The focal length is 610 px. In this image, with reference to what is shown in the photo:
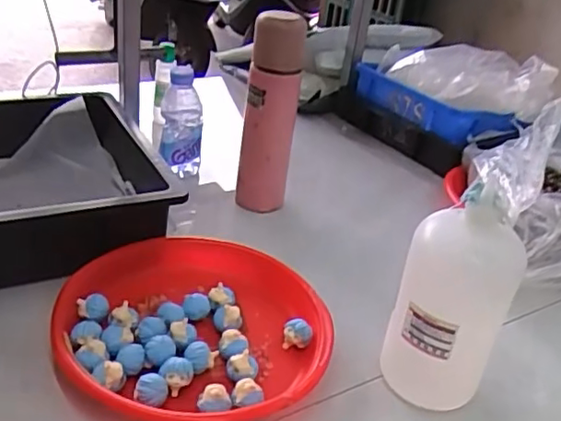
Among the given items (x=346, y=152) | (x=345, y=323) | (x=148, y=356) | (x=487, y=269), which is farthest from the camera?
(x=346, y=152)

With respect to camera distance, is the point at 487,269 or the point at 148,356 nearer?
the point at 487,269

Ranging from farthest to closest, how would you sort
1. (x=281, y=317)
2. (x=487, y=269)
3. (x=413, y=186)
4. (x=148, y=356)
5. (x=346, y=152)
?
(x=346, y=152) > (x=413, y=186) > (x=281, y=317) > (x=148, y=356) > (x=487, y=269)

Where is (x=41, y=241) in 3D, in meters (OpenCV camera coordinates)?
(-0.235, 0.031, 0.600)

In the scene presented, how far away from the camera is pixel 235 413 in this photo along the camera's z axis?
490 millimetres

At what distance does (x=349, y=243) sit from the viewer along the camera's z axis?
31.12 inches

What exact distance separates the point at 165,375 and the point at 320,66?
0.747 metres

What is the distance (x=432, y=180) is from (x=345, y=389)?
1.553ft

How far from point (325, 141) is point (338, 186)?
0.168 metres

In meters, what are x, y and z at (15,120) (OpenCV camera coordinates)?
(-0.348, -0.119, 0.797)

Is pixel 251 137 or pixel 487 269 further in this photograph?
pixel 251 137

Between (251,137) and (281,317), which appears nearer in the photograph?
(281,317)

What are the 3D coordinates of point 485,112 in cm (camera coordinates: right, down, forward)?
(32.2, -15.3, 96.5)

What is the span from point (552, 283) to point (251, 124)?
0.394m

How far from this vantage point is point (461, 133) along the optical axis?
0.979 metres

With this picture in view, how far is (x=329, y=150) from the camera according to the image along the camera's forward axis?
104.3 cm

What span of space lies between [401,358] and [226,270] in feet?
0.723

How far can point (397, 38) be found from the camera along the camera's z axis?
1.182 meters

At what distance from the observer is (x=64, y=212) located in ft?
1.959

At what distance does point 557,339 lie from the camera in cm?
66.8

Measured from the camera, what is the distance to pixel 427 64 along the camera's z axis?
106.7 cm

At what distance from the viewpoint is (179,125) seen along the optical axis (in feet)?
2.727

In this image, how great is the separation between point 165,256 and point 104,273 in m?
0.068
